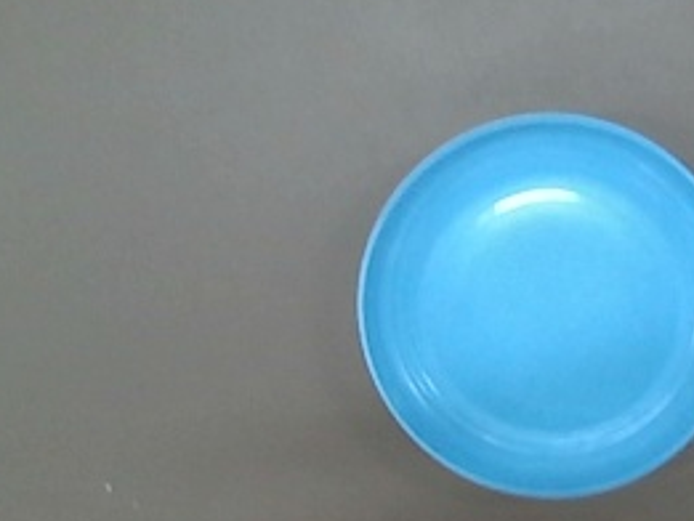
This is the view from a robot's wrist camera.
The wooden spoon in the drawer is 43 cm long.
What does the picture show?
A shiny, empty blue plate sits on a plain grey surface, with its right edge cut off by the frame.
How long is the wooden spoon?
The wooden spoon is 43 cm long.
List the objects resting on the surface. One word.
Plate
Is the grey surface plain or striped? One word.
Plain
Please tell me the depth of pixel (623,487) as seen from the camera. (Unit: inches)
It's roughly 21.3 inches from the lens.
